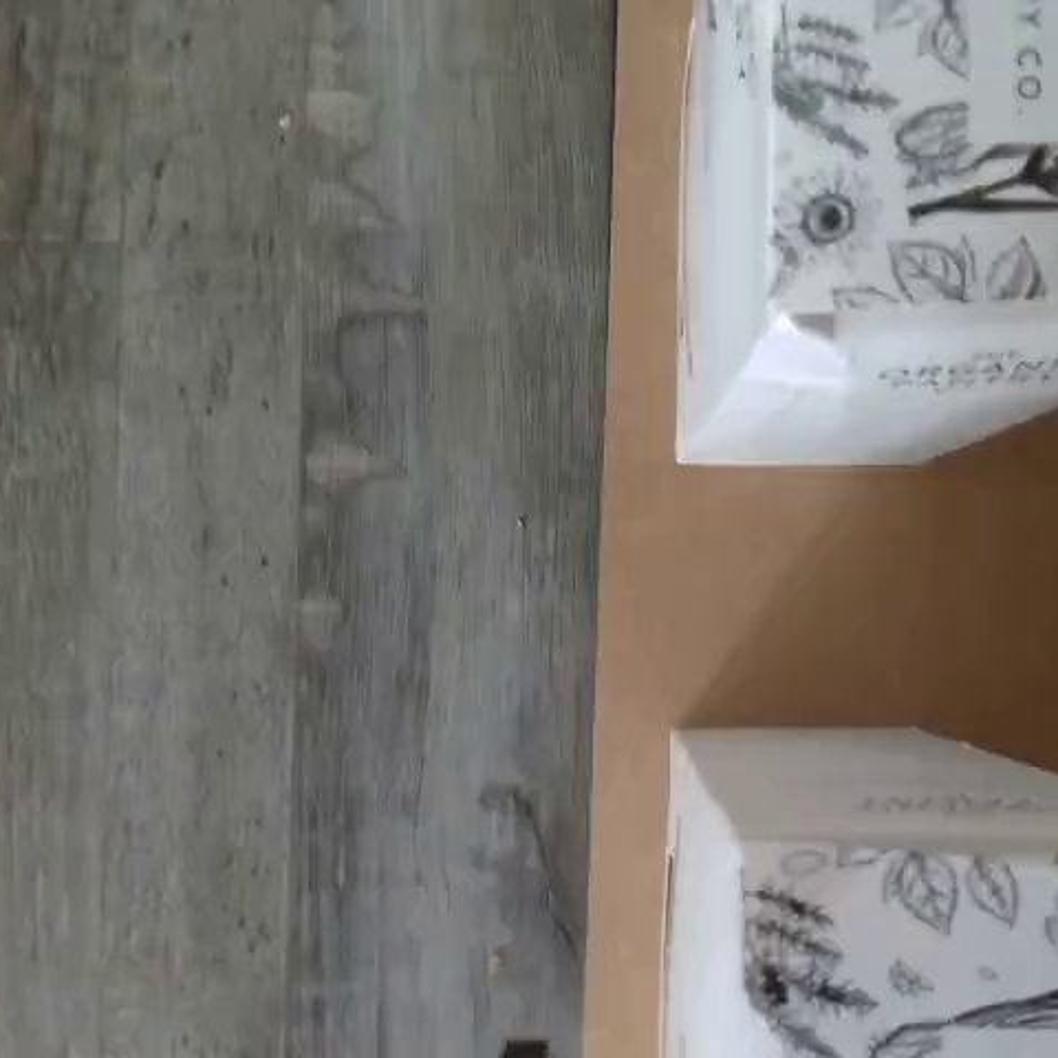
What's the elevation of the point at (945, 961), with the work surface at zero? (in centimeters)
18.7 centimetres
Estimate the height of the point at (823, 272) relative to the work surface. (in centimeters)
18.4 centimetres
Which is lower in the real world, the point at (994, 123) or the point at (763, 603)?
the point at (763, 603)
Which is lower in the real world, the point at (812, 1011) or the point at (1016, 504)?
the point at (1016, 504)
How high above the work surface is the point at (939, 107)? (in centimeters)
18.5 centimetres
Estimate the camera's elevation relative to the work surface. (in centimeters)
34.9 centimetres
